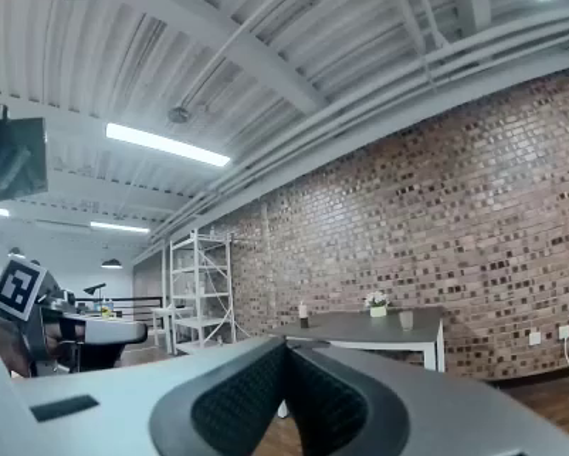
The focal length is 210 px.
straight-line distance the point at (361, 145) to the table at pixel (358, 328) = 5.7 feet
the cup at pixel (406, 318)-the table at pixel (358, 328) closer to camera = the cup
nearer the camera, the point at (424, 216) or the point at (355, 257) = the point at (424, 216)
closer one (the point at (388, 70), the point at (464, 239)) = the point at (464, 239)
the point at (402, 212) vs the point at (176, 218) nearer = the point at (402, 212)
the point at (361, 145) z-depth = 6.8 feet
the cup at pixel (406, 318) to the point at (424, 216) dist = 3.1 feet
